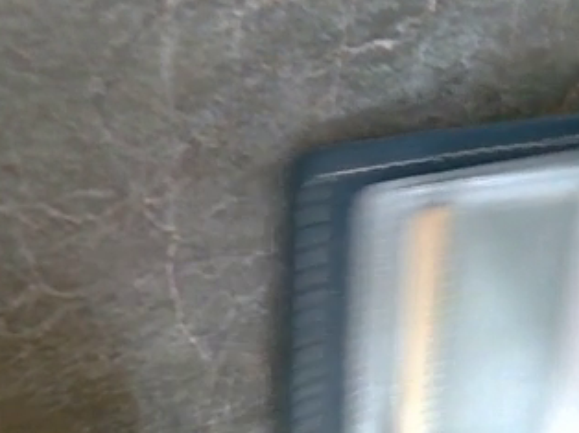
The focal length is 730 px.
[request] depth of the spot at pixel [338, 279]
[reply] As far as I can tell, the spot at pixel [338, 279] is 4.0 in from the camera.
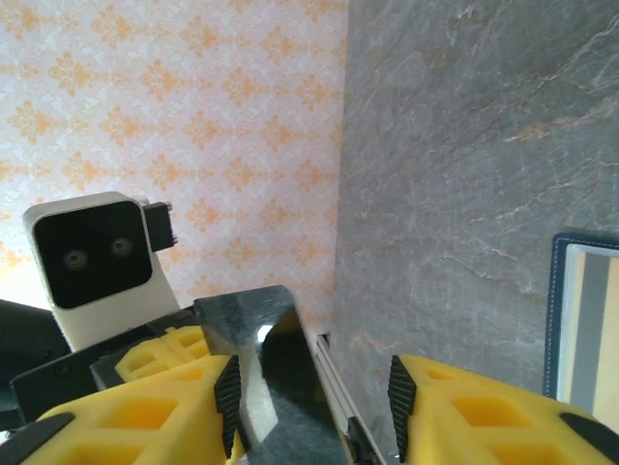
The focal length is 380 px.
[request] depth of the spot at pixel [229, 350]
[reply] As far as I can tell, the spot at pixel [229, 350] is 3.9 in from the camera.
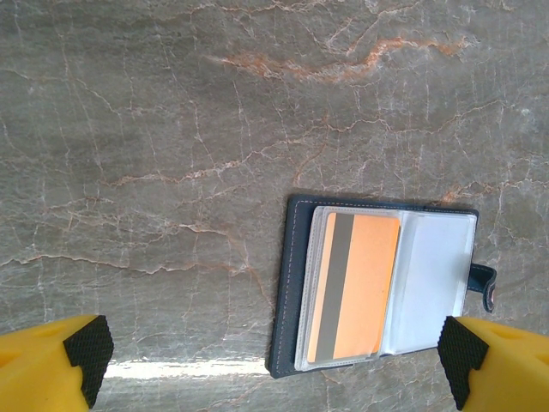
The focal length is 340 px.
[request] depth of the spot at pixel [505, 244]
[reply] As far as I can tell, the spot at pixel [505, 244] is 10.8 in from the camera.
